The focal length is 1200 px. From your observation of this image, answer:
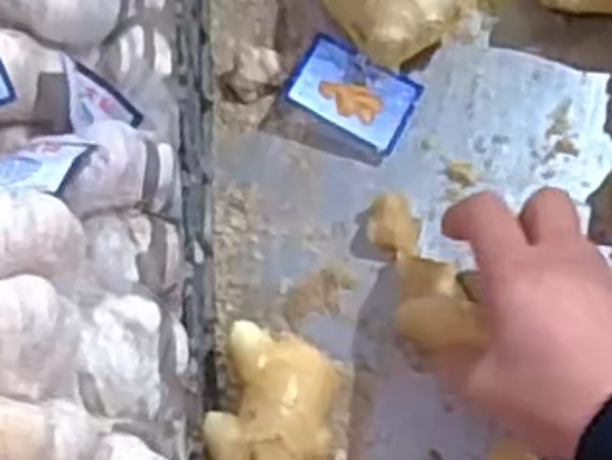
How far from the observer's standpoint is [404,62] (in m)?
0.58

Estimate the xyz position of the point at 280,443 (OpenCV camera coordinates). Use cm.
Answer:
(-1.1, 9.2, 52.0)

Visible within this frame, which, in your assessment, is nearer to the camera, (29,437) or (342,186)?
(29,437)

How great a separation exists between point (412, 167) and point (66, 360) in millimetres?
221

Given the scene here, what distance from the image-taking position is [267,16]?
0.62 meters

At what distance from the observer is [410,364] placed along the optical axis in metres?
0.56

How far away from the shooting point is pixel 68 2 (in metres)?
0.53

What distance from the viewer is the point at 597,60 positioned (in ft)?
1.98

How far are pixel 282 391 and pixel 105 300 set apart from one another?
9.7cm

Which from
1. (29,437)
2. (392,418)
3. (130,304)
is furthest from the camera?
(392,418)

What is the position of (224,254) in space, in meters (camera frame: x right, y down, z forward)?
(-0.039, 0.012, 0.586)

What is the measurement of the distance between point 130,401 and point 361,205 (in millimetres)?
170

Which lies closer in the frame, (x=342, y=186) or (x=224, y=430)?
(x=224, y=430)

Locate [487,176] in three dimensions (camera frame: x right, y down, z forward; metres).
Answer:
(0.087, -0.025, 0.574)

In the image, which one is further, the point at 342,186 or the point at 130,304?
the point at 342,186

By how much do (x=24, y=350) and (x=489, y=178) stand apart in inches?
9.90

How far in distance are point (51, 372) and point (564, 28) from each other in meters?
0.32

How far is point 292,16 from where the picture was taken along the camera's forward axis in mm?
617

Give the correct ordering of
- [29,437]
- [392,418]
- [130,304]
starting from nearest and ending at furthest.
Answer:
[29,437] < [130,304] < [392,418]

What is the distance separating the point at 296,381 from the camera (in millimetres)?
534

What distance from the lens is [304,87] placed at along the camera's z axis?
1.926ft

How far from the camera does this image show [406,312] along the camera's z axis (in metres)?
0.54

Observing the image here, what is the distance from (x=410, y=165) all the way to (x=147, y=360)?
18.0 centimetres
